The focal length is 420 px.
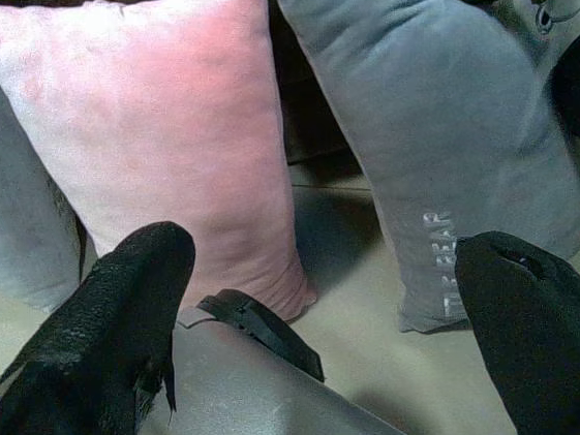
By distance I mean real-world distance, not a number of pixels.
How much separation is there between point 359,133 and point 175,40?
0.165 meters

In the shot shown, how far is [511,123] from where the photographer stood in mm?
333

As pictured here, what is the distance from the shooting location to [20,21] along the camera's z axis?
0.327 m

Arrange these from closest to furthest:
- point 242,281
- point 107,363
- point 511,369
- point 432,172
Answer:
point 107,363, point 511,369, point 432,172, point 242,281

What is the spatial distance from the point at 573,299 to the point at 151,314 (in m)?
0.073

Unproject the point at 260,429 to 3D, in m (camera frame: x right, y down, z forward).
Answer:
(-0.010, 0.072, 0.142)

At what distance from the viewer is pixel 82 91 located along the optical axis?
324 millimetres

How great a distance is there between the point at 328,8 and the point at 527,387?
0.291 m

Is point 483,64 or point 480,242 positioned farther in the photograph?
point 483,64

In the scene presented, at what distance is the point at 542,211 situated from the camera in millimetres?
382

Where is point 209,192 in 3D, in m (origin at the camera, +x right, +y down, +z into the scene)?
(-0.072, -0.022, 0.376)

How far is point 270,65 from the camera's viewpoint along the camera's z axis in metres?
0.338

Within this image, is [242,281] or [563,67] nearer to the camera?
[563,67]

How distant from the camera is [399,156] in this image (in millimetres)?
356

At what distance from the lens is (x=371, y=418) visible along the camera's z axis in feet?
0.462

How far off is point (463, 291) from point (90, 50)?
31.9cm

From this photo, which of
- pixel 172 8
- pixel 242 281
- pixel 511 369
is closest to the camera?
pixel 511 369

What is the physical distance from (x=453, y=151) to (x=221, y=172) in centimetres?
19.4

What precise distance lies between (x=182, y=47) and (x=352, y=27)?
0.412 feet

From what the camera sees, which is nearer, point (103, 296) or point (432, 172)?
point (103, 296)

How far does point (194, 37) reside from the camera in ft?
1.004

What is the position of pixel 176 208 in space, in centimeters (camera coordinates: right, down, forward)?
(-10.4, -0.8, 38.5)

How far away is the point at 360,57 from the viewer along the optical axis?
12.44 inches
